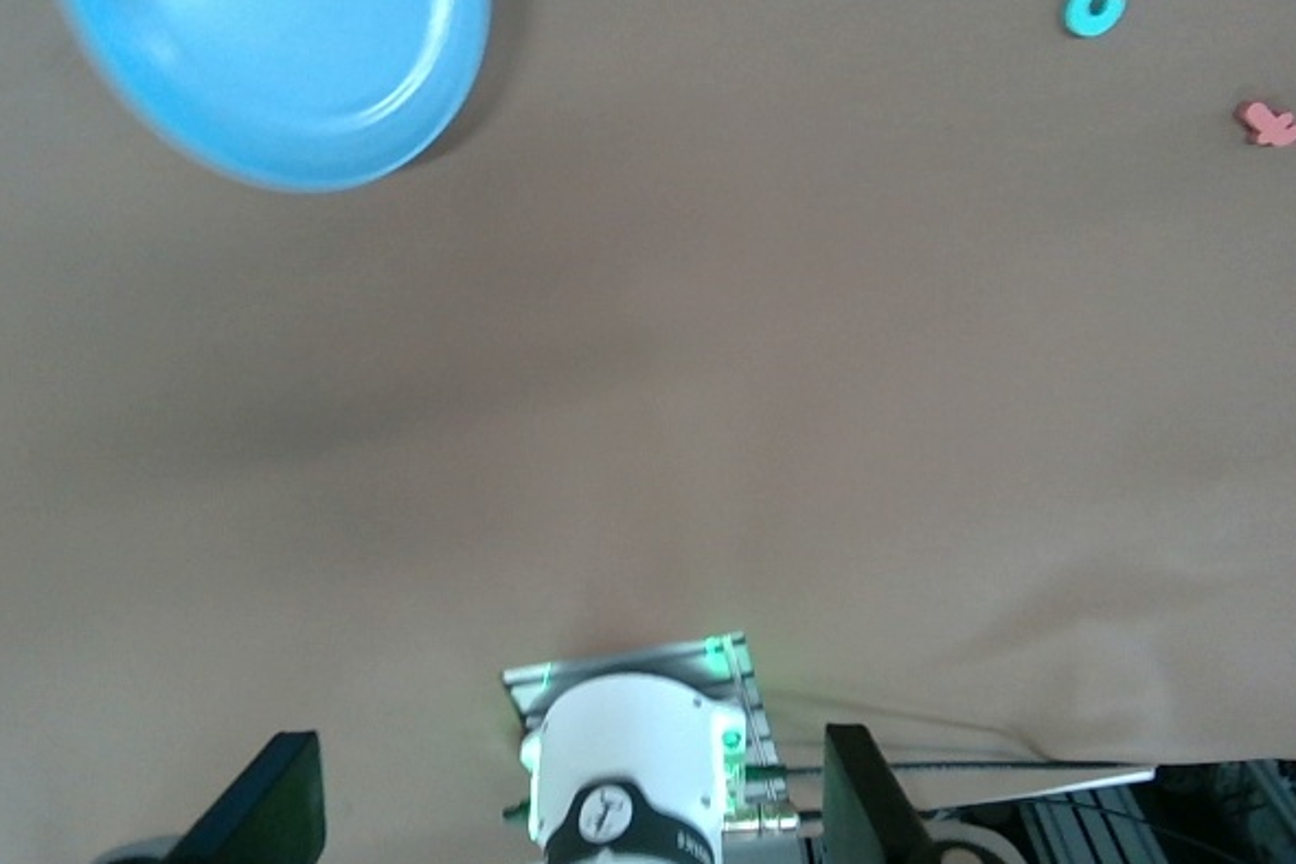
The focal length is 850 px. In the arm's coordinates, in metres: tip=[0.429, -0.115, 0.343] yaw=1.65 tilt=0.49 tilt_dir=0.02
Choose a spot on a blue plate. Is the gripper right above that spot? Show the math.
Blue plate: pixel (297, 33)
Spot straight below the gripper: (628, 186)
Gap right in the image ~ -0.161 m
Gap up in the image ~ 0.080 m
Image right, in the arm's axes = (cos(yaw), sin(yaw)) = (cos(1.65), sin(1.65)) = (-0.079, 0.997)
Image up, in the arm's axes = (-sin(yaw), cos(yaw)) = (-0.997, -0.079)
Move = gap right * image right + gap up * image up = -0.161 * (-0.079, 0.997) + 0.080 * (-0.997, -0.079) = (-0.067, -0.167) m
Target = tip + move = (0.429, -0.115) + (-0.067, -0.167) = (0.362, -0.282) m
Length of the move = sqrt((-0.067)**2 + (-0.167)**2) = 0.180 m
Lined up (within 0.02 m)? 0.180 >= 0.02, so no
